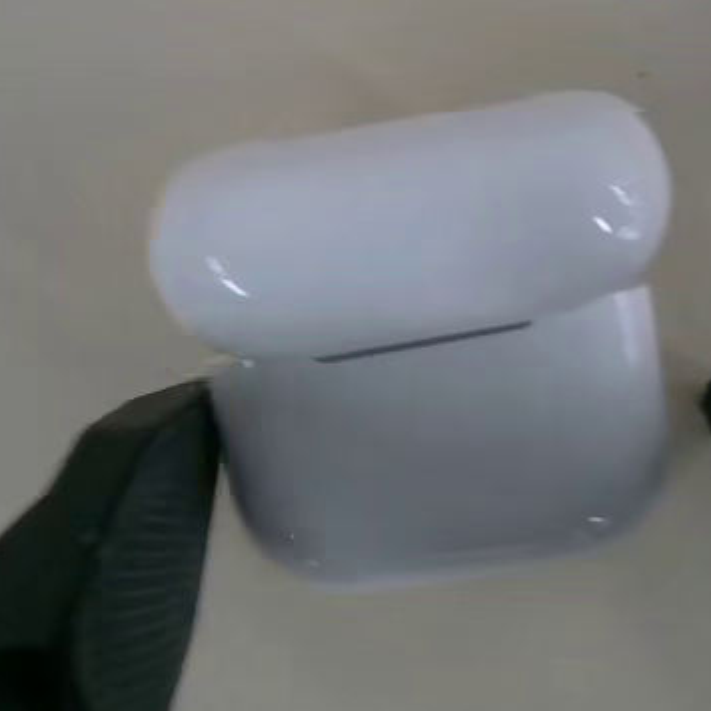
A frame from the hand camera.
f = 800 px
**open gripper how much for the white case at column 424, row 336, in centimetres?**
4.9 cm

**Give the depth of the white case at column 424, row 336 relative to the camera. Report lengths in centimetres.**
7.8 cm

